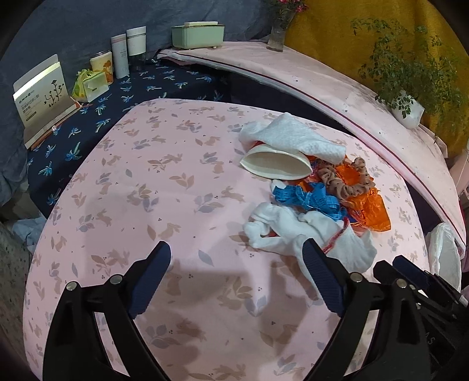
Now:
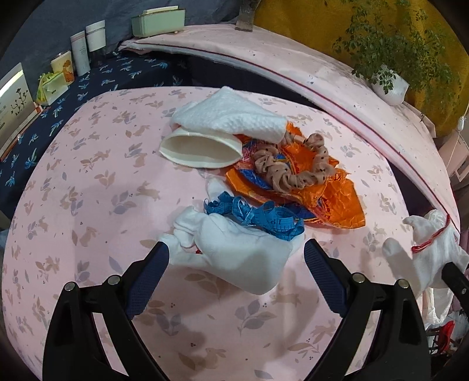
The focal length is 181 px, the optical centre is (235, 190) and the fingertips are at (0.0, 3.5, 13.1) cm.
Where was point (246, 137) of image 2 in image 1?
[314, 158]
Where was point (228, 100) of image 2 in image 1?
[298, 126]
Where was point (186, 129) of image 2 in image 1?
[272, 147]
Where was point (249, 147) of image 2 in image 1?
[314, 166]
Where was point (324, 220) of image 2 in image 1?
[363, 224]
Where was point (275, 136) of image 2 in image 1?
[337, 159]
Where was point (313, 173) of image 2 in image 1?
[362, 184]
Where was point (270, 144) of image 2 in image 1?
[329, 164]
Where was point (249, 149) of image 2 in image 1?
[314, 167]
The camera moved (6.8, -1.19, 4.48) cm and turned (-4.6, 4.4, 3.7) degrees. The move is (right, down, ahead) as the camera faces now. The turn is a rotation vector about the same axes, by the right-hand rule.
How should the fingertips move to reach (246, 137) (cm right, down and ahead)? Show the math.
In image 1: (314, 158)
Lens distortion: too large to triangulate
Depth by eye ≈ 17.1 cm
Right of the camera ≈ 1.1 cm
Down from the camera ≈ -5.2 cm
Offset = (right, down, depth) − fingertips = (1.1, -5.2, 17.1) − (0.0, 3.5, 13.1) = (1.1, -8.7, 4.0) cm
Would closing now pinch that exact spot? no
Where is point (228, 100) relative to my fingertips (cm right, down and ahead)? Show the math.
In image 1: (298, 126)
Lens distortion: too large to triangulate
Depth by eye ≈ 16.9 cm
Right of the camera ≈ -0.7 cm
Down from the camera ≈ -9.3 cm
Offset = (right, down, depth) − fingertips = (-0.7, -9.3, 16.9) − (0.0, 3.5, 13.1) = (-0.7, -12.8, 3.8) cm
Would closing now pinch that exact spot? no
